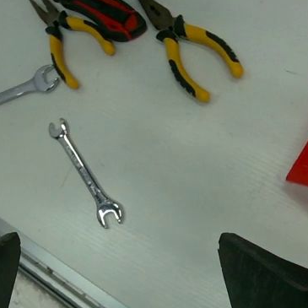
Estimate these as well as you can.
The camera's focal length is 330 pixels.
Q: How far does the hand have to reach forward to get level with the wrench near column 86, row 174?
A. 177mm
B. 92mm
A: A
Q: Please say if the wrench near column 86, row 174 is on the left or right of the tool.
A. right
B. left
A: B
